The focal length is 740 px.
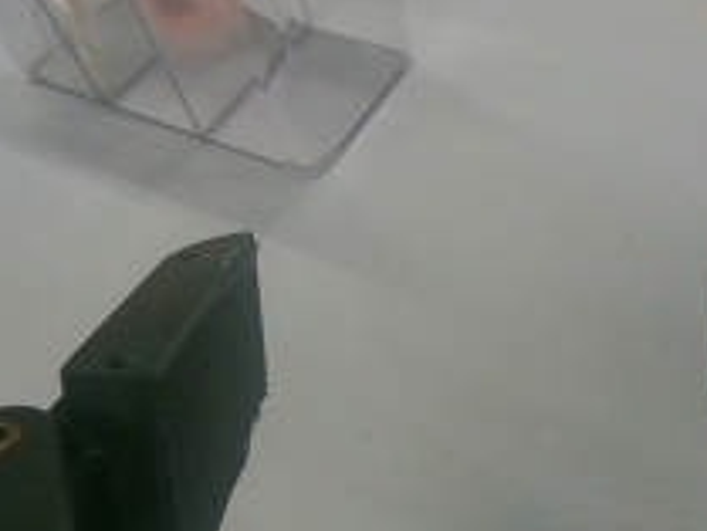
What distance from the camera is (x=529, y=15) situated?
243mm

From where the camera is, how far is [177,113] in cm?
22.9

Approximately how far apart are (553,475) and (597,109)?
0.11m

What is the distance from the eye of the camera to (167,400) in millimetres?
73

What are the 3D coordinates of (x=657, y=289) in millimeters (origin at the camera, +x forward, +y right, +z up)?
(173, 75, -6)

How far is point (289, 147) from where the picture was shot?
21.4 cm

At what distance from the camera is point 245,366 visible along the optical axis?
0.315ft

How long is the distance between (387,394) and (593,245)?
0.07 meters

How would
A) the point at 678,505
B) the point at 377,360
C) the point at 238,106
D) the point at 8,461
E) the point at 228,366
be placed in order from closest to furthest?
1. the point at 8,461
2. the point at 228,366
3. the point at 678,505
4. the point at 377,360
5. the point at 238,106

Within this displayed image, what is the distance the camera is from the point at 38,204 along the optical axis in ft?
0.76

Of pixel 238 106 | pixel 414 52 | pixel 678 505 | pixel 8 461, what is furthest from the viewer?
pixel 414 52

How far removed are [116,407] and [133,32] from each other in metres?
0.16

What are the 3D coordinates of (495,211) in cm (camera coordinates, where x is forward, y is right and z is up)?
(19.7, 3.9, 1.5)

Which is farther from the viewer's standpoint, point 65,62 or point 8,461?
point 65,62

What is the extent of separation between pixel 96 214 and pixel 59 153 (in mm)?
33

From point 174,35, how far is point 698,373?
0.501 ft

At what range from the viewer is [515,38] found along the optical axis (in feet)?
0.78

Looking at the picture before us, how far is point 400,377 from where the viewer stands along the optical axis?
17.3 centimetres

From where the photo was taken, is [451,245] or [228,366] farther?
[451,245]

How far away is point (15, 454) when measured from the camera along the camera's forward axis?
6.9 centimetres

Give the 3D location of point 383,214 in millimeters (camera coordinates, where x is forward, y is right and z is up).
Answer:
(203, 9, 14)

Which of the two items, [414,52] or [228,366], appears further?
[414,52]
